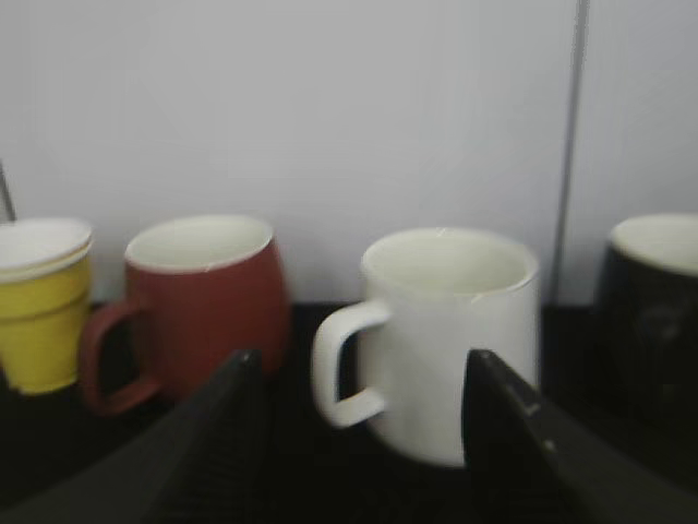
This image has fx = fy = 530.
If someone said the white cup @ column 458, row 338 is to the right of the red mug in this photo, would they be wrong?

no

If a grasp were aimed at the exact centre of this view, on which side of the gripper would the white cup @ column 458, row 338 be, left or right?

right

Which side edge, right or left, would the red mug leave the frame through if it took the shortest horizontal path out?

left

